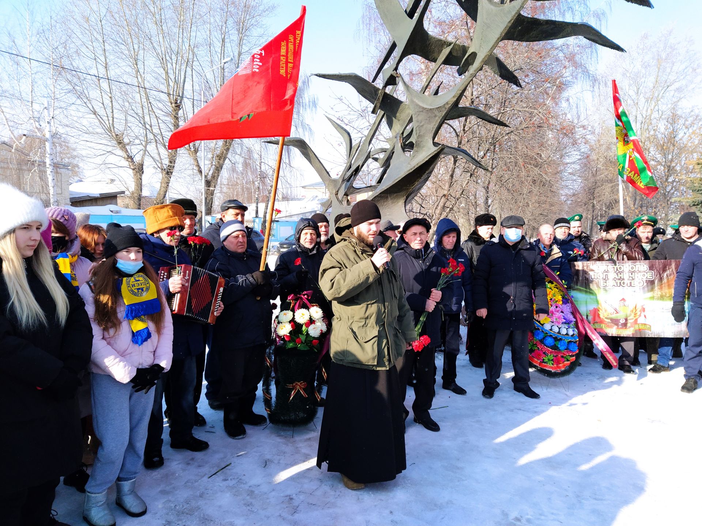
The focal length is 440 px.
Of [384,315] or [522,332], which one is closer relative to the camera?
[384,315]

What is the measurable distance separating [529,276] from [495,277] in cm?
38

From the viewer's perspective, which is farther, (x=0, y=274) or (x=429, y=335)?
(x=429, y=335)

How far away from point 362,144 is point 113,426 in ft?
14.5

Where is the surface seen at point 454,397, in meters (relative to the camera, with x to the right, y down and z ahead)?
(1.16, 1.51, 4.95)

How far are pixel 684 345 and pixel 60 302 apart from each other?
27.3 feet

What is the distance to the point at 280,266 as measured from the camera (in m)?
4.52

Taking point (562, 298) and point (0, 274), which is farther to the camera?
point (562, 298)

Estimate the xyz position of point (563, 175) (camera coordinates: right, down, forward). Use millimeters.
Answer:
(6499, -2665, 13516)

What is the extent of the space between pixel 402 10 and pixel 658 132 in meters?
26.8

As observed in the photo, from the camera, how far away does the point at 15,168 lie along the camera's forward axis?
23125 millimetres

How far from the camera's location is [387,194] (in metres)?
4.89

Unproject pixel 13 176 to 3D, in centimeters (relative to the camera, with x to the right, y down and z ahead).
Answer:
(-1827, -470, 2395)

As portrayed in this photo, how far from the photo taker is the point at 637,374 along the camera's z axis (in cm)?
571

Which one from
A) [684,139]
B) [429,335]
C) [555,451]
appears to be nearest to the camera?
[555,451]

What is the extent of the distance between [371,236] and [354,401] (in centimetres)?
115

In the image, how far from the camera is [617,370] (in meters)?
5.89

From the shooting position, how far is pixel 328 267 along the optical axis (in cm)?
306

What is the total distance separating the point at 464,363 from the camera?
6.26 meters

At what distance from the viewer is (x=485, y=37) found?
4.47 meters

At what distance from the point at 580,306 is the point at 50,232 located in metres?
5.99

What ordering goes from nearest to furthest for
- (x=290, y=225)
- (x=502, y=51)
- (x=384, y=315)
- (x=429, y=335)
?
(x=384, y=315), (x=429, y=335), (x=502, y=51), (x=290, y=225)

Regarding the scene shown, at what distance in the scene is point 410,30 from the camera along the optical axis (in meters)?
5.05
